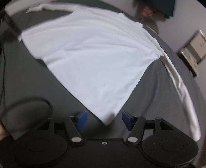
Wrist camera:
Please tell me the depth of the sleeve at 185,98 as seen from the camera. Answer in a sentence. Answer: Looking through the camera, the sleeve at 185,98 is about 29.7 cm away.
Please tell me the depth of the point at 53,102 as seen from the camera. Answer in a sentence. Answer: Looking through the camera, the point at 53,102 is about 17.3 cm away.
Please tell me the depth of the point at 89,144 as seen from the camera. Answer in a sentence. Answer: Looking through the camera, the point at 89,144 is about 5.4 cm away.
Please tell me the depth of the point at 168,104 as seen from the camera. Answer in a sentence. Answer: Looking through the camera, the point at 168,104 is about 26.4 cm away.
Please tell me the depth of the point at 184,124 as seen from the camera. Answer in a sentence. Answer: Looking through the camera, the point at 184,124 is about 25.2 cm away.
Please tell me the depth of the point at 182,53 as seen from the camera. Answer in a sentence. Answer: Looking through the camera, the point at 182,53 is about 87.5 cm away.
